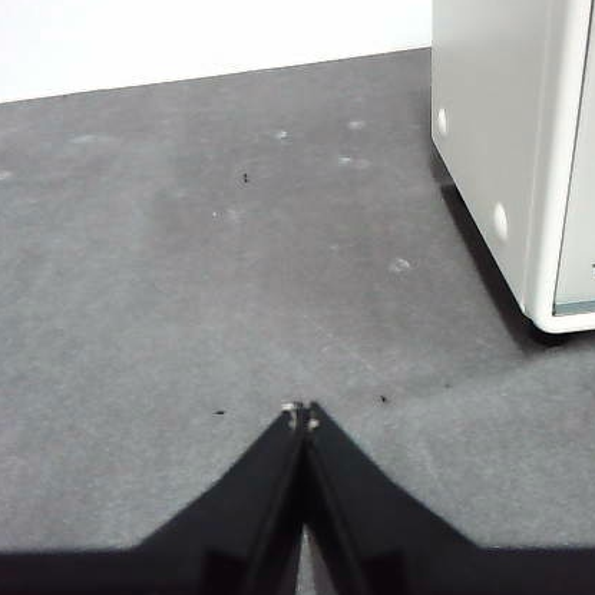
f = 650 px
Q1. Give the straight-line distance between the oven near column 594, row 135 and the tool tip.
A. 1.4 inches
B. 3.0 inches
C. 6.1 inches
D. 12.6 inches
A1. C

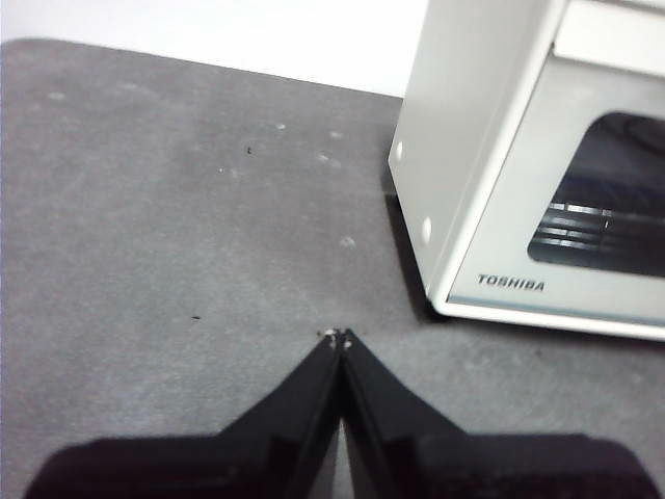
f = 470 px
Q2. Give the straight-line distance between the oven near column 499, row 167 and the tool tip.
A. 9.9 inches
B. 17.4 inches
C. 5.7 inches
A2. C

